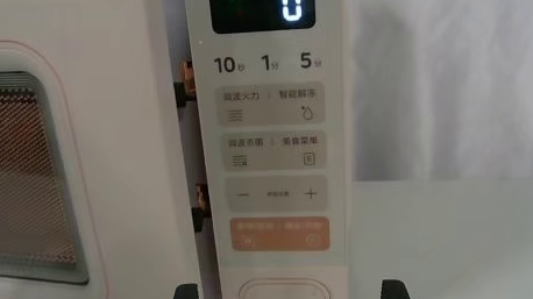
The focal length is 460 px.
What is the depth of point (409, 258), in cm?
38.6
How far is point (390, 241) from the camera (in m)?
0.414
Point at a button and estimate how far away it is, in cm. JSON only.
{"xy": [264, 297], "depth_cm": 28.8}
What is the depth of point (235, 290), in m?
0.289
